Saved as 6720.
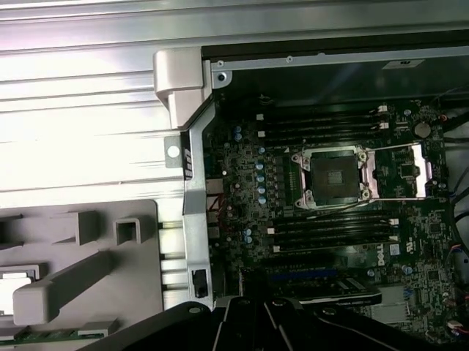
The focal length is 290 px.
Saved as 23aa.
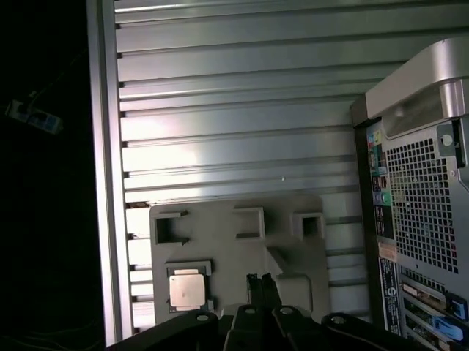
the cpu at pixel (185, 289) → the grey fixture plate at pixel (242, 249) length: 8 cm
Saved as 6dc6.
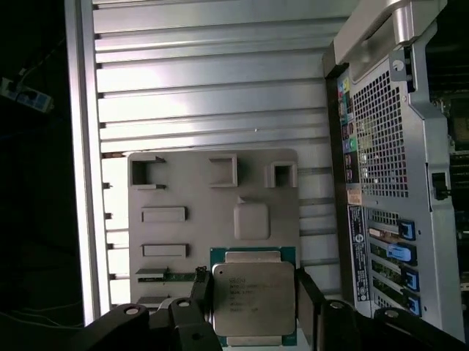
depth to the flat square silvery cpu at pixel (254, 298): 15 cm
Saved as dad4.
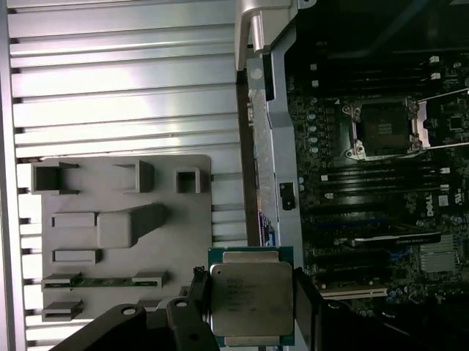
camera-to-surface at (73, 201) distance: 37 cm
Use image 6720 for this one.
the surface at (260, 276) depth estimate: 16 cm
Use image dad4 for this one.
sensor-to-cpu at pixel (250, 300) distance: 15 cm
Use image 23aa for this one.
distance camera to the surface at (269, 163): 37 cm
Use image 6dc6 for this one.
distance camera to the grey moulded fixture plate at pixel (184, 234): 37 cm
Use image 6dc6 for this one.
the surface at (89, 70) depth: 38 cm
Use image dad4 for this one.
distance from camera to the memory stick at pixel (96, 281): 36 cm
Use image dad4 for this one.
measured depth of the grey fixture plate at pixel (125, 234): 23 cm
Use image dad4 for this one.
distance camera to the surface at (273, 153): 21 cm
